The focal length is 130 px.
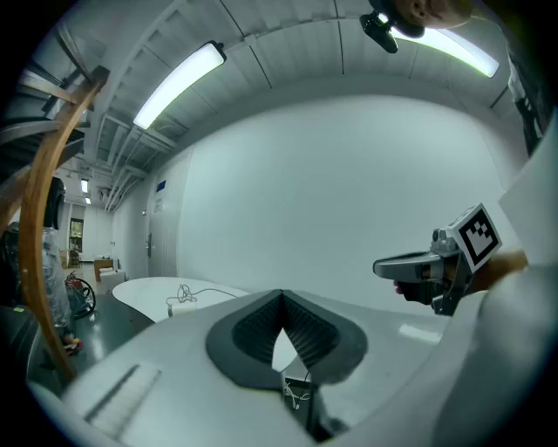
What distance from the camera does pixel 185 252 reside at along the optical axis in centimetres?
100.5

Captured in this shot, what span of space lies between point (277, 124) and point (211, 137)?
716mm

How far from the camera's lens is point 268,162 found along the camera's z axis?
0.82 m

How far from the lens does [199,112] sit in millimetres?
1099

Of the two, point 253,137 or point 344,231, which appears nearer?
point 344,231

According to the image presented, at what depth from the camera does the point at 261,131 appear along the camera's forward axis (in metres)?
0.88

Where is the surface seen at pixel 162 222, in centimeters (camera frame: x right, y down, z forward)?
(-134.9, -2.7, 120.6)

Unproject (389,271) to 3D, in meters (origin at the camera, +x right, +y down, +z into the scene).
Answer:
(0.163, 0.070, 0.159)

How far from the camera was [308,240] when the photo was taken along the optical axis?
689 millimetres

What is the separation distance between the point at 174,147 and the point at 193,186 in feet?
3.15

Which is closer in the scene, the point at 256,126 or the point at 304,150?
the point at 304,150

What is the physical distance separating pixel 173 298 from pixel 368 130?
1.47m

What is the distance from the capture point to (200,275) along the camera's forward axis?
0.92 m

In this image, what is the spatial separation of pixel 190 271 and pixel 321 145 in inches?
54.09

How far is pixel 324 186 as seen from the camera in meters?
0.69

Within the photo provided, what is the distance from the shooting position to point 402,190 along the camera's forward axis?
54.5 cm

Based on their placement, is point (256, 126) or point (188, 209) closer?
point (256, 126)
